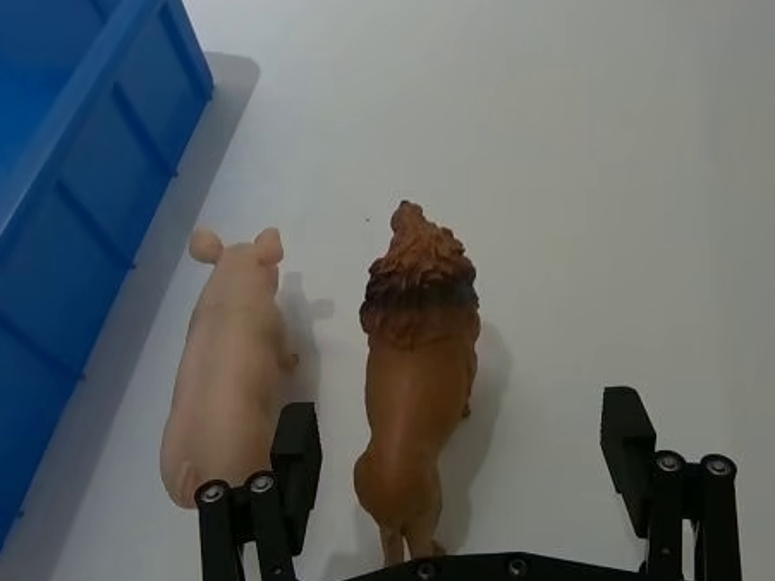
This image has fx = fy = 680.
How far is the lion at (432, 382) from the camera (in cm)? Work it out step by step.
Physical span ≈ 2.9 cm
Opposite edges: (366, 381), (472, 384)
Span in the image = √((472 − 366)² + (384 − 381)²) = 106 px
Distance = focal length × physical span / span in the image = 680 × 2.9 / 106 = 18.6 cm
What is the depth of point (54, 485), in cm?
21.9
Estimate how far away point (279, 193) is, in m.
0.284
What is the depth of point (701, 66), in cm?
31.3
